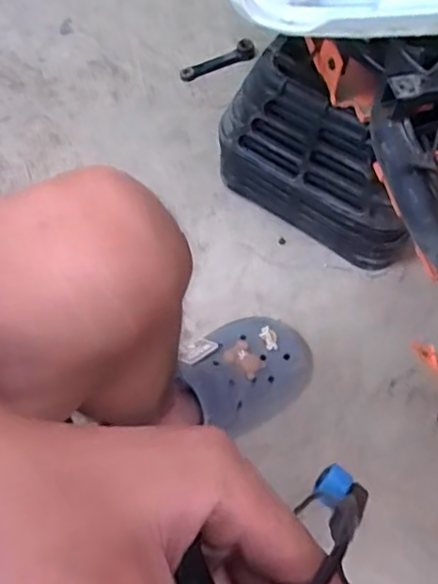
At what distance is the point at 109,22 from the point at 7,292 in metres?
0.801

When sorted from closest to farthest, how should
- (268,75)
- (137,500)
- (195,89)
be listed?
(137,500) → (268,75) → (195,89)

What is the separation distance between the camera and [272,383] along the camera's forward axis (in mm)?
670

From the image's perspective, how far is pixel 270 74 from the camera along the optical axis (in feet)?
2.084

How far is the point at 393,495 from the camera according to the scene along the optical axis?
2.132 feet

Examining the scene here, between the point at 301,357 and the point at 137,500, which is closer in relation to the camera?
the point at 137,500

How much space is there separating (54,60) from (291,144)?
0.475 meters

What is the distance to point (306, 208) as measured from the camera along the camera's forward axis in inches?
28.53

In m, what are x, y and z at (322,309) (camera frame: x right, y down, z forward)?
(0.128, 0.021, 0.751)

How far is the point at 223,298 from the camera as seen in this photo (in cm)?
75.4

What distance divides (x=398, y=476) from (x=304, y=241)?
303mm

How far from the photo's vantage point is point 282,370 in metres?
0.675

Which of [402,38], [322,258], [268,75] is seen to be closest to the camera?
[402,38]

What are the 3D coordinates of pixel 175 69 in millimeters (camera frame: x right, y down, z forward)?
(-67, -343, 918)

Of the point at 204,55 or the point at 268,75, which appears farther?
the point at 204,55

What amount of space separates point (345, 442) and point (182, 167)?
41.7cm

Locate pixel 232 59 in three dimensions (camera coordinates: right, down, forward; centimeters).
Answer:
(2.1, -35.6, 91.2)

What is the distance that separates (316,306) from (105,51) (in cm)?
51.6

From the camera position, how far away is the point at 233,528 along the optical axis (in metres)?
0.186

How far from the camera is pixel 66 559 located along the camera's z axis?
16.2cm

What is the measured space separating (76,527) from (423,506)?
0.564 meters

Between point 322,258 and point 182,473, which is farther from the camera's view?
point 322,258

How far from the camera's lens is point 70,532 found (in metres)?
0.165
